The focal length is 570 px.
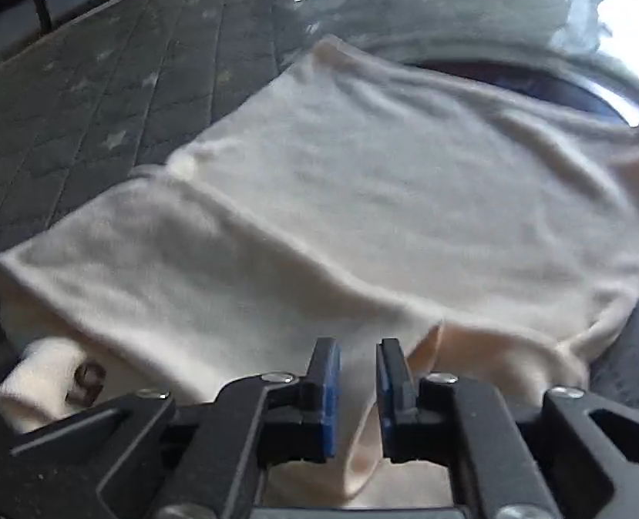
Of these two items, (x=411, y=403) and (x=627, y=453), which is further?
(x=411, y=403)

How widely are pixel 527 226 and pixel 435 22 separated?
0.282 metres

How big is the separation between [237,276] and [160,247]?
46 mm

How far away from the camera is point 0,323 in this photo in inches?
11.19

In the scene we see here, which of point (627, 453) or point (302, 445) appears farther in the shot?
point (302, 445)

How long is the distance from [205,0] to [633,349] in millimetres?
615

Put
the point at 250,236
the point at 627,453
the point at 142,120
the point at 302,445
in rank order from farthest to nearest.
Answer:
the point at 142,120 > the point at 250,236 > the point at 302,445 > the point at 627,453

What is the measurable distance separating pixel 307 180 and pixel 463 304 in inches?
5.03

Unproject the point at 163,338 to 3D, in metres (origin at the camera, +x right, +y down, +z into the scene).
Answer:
(-0.067, 0.034, 0.239)

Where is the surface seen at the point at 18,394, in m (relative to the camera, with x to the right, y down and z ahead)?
(-0.120, 0.056, 0.202)

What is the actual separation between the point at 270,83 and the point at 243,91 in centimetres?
3.5

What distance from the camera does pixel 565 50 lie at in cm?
40.8

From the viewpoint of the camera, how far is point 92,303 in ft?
0.836

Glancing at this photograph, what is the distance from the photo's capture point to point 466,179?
308 mm

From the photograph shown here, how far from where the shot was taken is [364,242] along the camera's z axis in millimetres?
285

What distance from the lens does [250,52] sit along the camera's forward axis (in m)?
0.484

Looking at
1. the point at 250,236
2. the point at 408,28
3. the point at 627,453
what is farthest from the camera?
the point at 408,28

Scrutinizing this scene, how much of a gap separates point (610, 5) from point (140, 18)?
0.532 metres

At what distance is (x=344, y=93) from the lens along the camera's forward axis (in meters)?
0.397

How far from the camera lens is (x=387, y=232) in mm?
288

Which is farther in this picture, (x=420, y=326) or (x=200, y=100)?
(x=200, y=100)

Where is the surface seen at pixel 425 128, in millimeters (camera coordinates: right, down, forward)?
(67, -82, 351)

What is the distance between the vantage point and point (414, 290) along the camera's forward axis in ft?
0.842
